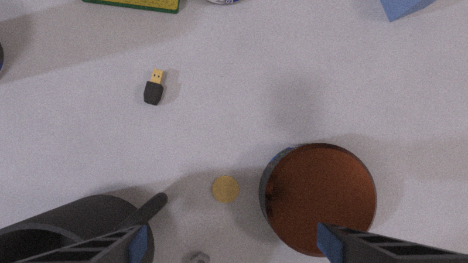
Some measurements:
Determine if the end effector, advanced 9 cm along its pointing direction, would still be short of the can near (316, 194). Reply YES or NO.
NO
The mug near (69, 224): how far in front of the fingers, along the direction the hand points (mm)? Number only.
13
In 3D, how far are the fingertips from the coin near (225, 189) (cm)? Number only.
8.6
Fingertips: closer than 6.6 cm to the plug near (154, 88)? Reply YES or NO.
NO
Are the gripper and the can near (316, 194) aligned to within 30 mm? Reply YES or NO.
NO
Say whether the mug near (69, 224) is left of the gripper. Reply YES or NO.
YES
